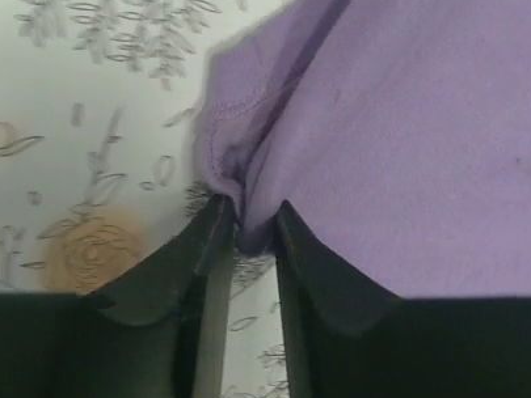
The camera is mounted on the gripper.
The forward distance from the fingertips along the gripper's pointing direction to the lavender fabric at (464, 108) is 3 centimetres.
From the hand's current position, the lavender fabric is to the right.
